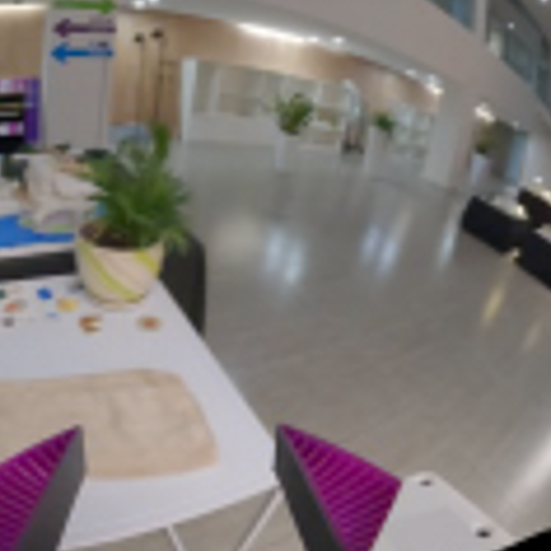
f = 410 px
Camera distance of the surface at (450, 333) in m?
2.73

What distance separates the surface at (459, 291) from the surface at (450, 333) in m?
0.83

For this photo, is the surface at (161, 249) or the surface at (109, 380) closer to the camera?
surface at (109, 380)

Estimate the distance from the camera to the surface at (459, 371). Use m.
2.35

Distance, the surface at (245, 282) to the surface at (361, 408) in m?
1.19

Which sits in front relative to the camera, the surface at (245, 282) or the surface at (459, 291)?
surface at (245, 282)

